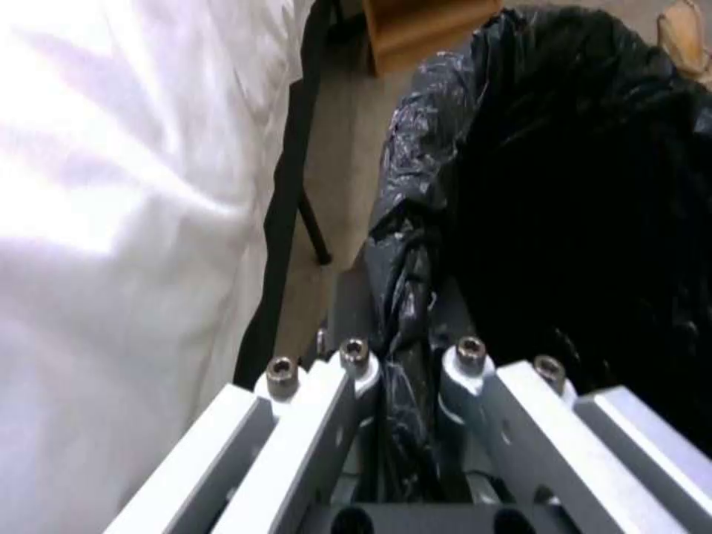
depth to the black liner @ (578,186): 0.185 metres
point (443,111) depth from viewpoint: 0.131 metres
farther item, point (234,414) vs point (22,46): point (22,46)
the black liner @ (578,186) to point (22,46) dist: 0.268 metres
distance from camera to point (357,233): 0.841 metres
closest between point (58,215) and point (289,41): point (58,215)
